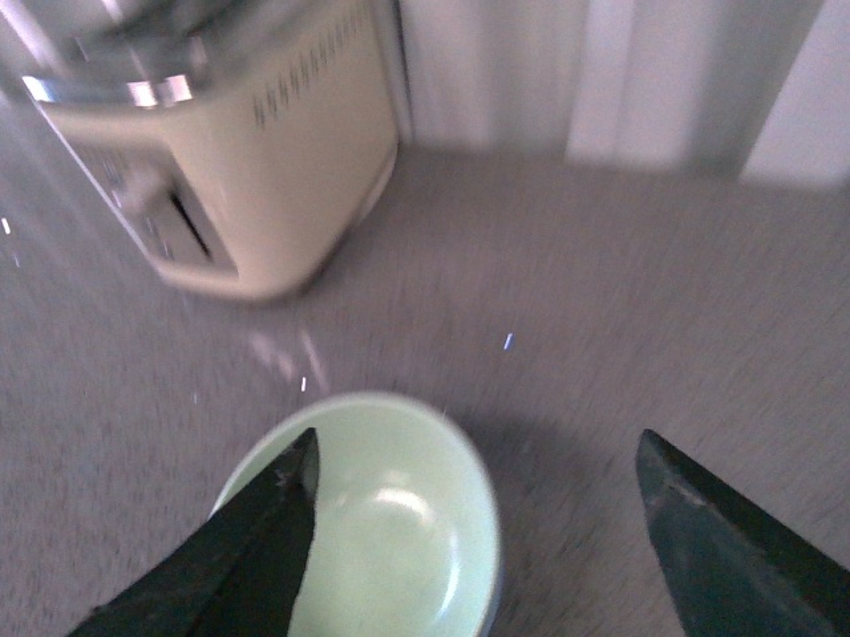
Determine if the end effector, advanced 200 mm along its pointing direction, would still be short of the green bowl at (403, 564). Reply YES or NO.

NO

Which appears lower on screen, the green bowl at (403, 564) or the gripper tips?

the green bowl at (403, 564)

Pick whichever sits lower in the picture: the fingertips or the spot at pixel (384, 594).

the spot at pixel (384, 594)

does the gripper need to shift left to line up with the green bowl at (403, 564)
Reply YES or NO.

YES

